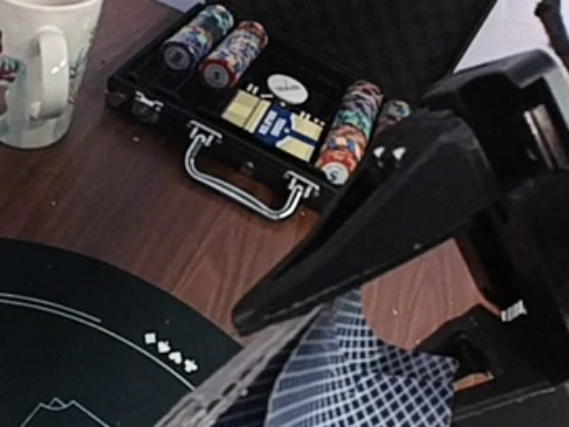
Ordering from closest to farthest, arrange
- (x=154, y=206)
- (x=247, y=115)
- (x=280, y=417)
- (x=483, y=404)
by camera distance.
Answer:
(x=280, y=417), (x=483, y=404), (x=154, y=206), (x=247, y=115)

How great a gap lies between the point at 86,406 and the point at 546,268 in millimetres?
277

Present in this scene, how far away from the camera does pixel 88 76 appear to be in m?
0.505

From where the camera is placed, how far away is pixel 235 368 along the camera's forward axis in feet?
0.377

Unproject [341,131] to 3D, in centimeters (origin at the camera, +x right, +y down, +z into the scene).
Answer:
(5.5, -7.9, 53.0)

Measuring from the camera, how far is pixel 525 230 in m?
0.122

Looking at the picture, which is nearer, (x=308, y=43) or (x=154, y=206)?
(x=154, y=206)

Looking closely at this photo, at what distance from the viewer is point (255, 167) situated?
19.10 inches

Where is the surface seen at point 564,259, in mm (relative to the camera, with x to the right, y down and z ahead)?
(67, 10, 122)

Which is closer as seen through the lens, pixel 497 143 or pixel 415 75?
pixel 497 143

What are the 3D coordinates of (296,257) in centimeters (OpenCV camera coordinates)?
(0.3, 1.2, 15.6)

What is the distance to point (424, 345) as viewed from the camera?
18.0cm

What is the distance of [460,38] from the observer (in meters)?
0.597

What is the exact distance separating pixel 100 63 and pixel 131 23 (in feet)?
0.310

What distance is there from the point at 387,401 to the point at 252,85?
46.6 cm

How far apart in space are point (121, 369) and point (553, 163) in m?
0.288

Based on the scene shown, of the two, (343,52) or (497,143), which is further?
(343,52)

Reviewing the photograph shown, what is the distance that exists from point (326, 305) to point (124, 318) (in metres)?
0.248

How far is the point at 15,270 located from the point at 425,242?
1.010ft

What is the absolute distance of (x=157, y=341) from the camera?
35.5cm

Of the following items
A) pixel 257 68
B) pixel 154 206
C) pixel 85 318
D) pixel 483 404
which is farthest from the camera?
pixel 257 68

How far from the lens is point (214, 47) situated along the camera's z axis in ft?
1.842

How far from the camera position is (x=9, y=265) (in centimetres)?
34.4
